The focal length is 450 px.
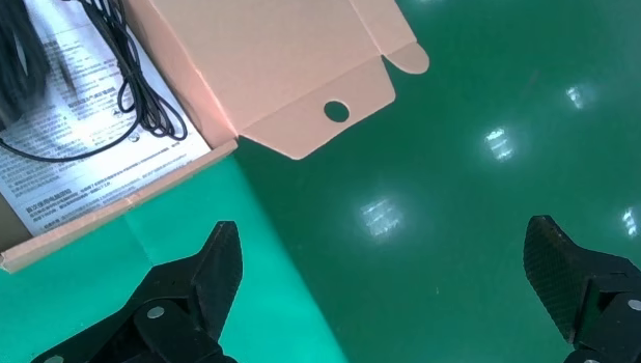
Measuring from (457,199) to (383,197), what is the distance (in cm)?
11.9

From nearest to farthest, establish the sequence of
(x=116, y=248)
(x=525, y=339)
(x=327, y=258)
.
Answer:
(x=116, y=248) → (x=327, y=258) → (x=525, y=339)

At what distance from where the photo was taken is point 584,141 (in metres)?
0.72

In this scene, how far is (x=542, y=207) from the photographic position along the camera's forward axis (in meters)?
0.64

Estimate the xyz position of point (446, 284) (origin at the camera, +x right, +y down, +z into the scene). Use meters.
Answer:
(0.150, 0.122, 0.521)

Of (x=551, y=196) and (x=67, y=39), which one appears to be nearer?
(x=67, y=39)

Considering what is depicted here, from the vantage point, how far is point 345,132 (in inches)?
19.84

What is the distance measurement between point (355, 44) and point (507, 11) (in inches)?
14.23

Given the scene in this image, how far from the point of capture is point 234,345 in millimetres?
383

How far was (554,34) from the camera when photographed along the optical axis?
735 mm

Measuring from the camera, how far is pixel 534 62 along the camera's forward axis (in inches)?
27.52

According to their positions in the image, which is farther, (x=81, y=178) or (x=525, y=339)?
(x=525, y=339)

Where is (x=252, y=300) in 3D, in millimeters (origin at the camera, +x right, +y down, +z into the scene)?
(-60, 106, 401)

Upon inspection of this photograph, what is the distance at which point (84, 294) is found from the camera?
13.35 inches

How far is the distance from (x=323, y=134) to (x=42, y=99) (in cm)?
22.2

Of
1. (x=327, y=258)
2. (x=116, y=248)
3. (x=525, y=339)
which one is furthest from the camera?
(x=525, y=339)

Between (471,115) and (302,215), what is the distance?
0.30 meters

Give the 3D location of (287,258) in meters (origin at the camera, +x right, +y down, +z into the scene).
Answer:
(-0.030, 0.074, 0.429)

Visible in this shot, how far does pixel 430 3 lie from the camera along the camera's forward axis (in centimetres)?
61.1

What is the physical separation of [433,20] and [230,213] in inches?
15.32

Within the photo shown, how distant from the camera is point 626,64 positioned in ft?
2.73

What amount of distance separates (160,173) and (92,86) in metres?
0.09

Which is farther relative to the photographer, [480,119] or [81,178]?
[480,119]
